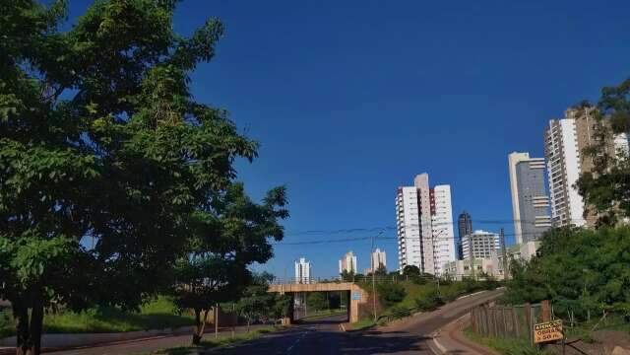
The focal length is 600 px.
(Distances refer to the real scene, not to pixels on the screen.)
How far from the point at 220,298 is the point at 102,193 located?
2161cm

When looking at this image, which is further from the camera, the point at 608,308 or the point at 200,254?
the point at 200,254

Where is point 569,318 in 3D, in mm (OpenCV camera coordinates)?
(11200, 6174, 26422)

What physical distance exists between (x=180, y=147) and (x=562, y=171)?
2695 inches

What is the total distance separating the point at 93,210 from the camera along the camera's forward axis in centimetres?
1092

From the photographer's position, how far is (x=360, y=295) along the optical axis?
7744 cm

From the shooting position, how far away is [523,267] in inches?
1385

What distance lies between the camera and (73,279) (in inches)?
421

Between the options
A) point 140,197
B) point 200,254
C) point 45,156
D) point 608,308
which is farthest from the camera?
point 200,254

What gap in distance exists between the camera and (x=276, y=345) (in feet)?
107

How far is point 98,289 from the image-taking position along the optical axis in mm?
11344

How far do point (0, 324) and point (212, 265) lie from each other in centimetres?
1470

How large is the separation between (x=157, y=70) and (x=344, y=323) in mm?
65063

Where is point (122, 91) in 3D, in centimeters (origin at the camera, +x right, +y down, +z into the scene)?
(-412, -184, 1284)

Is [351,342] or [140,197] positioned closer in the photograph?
[140,197]

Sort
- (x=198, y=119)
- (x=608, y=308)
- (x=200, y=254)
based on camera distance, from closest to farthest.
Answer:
(x=198, y=119) < (x=608, y=308) < (x=200, y=254)

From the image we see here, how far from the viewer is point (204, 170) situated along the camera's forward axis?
12312mm

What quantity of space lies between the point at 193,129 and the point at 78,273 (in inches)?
141

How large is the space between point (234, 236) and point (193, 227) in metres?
16.0

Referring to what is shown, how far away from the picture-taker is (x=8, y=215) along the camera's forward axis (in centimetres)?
967

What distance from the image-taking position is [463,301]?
229 feet

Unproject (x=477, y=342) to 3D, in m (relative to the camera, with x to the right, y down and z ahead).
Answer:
(7.90, 8.00, 29.12)

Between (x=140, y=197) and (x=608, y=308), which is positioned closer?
(x=140, y=197)
